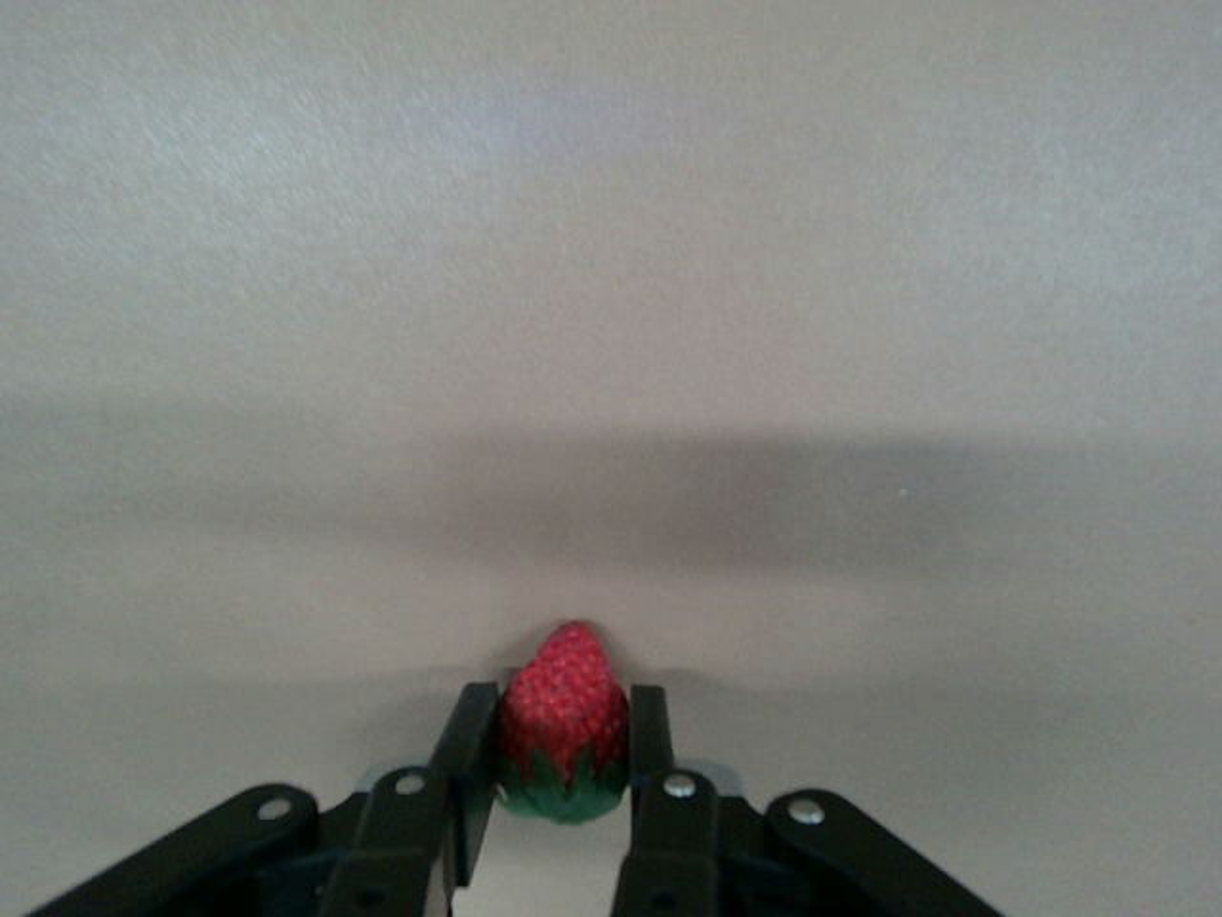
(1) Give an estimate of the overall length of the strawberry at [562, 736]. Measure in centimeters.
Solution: 4.0
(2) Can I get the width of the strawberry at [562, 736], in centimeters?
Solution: 2.6
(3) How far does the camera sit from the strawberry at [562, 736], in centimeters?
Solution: 14.2
